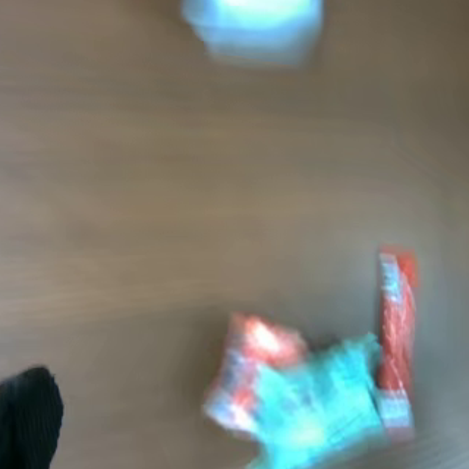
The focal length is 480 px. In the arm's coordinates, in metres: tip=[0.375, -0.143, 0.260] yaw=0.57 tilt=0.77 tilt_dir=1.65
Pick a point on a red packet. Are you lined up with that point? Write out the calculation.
Red packet: at (396, 260)
Spot straight below the gripper: (139, 341)
Error right in the picture ≈ 0.222 m
Error up in the picture ≈ 0.072 m
Picture right, in the arm's axes = (cos(yaw), sin(yaw)) = (cos(0.57), sin(0.57)) = (0.842, 0.540)
Picture up, in the arm's axes = (-sin(yaw), cos(yaw)) = (-0.540, 0.842)
Move = error right * picture right + error up * picture up = 0.222 * (0.842, 0.540) + 0.072 * (-0.540, 0.842) = (0.148, 0.181) m
New position = tip + move = (0.375, -0.143) + (0.148, 0.181) = (0.523, 0.038) m
Length of the move = sqrt(0.148^2 + 0.181^2) = 0.234 m
Lined up (within 0.02 m)? 0.234 >= 0.02, so no
